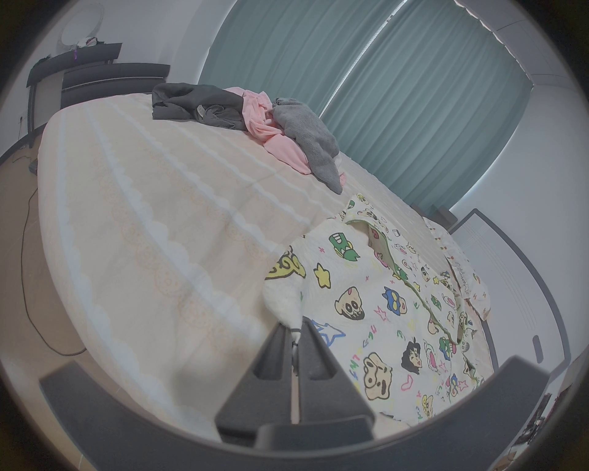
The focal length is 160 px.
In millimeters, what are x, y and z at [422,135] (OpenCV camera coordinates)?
(1161, -895, 1033)

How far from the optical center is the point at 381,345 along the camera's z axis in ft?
0.41

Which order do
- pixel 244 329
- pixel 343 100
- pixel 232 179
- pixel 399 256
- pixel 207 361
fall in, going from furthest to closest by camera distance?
pixel 343 100 > pixel 399 256 > pixel 232 179 > pixel 244 329 > pixel 207 361

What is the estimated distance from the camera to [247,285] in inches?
4.79

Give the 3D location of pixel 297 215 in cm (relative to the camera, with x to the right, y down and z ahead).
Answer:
(0.5, -2.9, 22.8)

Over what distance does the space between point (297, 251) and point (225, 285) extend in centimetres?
7.1

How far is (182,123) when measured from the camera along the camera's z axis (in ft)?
0.87

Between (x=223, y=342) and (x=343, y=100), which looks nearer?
(x=223, y=342)

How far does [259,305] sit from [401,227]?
56.6 cm

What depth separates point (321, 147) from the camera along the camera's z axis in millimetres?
359

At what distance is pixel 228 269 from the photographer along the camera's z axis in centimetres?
12.3

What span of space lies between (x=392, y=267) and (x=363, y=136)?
146.1 centimetres

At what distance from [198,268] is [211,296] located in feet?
0.08

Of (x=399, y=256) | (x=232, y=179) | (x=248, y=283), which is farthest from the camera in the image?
(x=399, y=256)

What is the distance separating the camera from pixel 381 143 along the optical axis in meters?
1.21

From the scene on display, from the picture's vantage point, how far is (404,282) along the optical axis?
8.60 inches

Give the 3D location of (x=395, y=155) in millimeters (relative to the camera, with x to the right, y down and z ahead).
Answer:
(949, -743, 1223)

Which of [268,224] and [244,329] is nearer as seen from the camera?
[244,329]

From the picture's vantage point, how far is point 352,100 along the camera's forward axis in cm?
108.7

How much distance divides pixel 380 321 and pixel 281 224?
0.16 metres

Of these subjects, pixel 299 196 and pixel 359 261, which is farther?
pixel 299 196

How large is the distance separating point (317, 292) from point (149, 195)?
0.611ft

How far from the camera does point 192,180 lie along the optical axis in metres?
0.17
